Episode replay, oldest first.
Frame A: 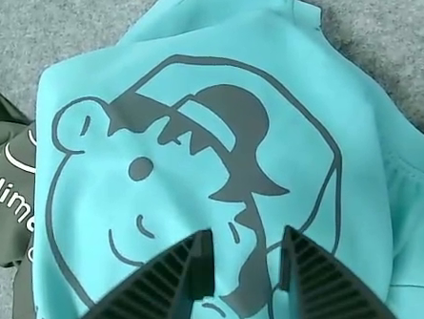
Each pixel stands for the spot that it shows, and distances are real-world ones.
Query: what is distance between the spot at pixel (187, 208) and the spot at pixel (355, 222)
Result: 3.0 inches
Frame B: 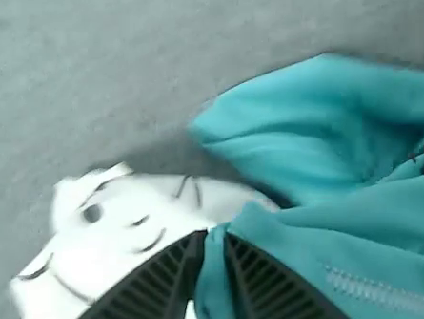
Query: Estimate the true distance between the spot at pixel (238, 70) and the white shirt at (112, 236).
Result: 6.1 inches
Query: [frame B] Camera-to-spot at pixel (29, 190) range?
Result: 14.2 inches
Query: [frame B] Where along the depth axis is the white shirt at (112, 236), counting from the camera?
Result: 8.4 inches
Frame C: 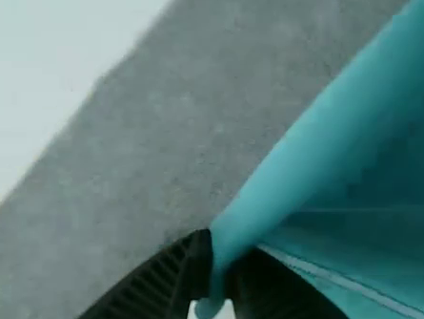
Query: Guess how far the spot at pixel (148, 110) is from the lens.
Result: 18.6 inches
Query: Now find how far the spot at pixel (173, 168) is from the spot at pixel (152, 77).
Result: 4.6 inches
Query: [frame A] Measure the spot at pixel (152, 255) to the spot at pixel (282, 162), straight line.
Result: 2.6 inches
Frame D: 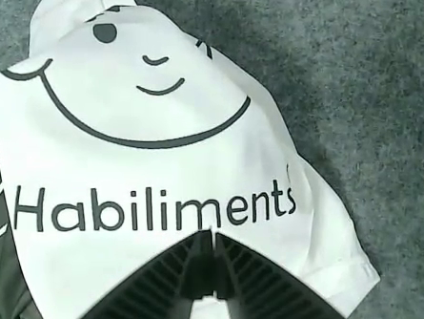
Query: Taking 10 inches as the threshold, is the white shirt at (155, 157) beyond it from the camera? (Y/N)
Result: N
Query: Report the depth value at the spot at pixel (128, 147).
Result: 7.1 inches
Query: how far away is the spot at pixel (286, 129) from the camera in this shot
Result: 9.8 inches
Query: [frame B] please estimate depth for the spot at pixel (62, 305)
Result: 8.0 inches
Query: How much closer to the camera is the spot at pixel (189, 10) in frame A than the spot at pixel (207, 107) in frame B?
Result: 2.9 inches
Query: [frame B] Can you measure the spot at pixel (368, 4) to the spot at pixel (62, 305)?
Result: 10.0 inches
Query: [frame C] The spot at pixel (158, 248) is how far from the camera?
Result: 16.2 inches
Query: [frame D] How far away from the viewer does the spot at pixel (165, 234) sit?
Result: 7.1 inches
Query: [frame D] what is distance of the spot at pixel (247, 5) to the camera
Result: 10.9 inches
